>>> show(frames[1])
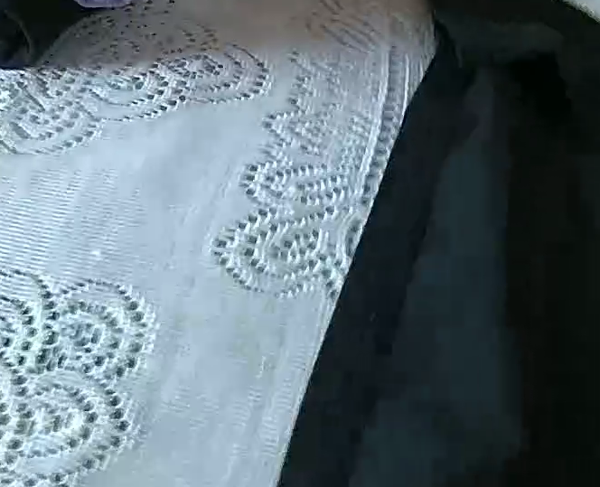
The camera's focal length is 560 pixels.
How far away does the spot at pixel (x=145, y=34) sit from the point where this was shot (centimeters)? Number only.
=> 18.3
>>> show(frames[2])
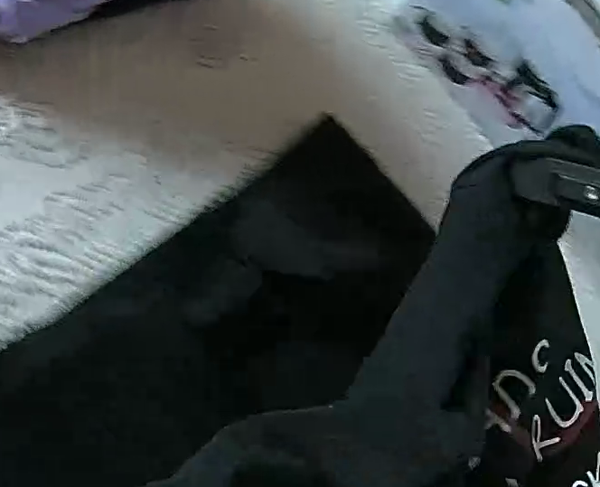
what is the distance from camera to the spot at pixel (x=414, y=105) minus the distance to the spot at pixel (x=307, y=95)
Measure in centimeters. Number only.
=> 5.8
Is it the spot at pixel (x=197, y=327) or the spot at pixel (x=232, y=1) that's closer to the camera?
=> spot at pixel (x=197, y=327)
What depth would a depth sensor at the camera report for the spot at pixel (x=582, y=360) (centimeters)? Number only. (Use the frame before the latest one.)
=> 14.3
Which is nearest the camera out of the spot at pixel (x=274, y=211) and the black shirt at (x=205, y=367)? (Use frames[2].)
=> black shirt at (x=205, y=367)
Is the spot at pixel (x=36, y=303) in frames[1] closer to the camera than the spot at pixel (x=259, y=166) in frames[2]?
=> yes
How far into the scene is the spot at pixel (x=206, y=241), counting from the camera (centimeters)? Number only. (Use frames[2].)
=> 17.9
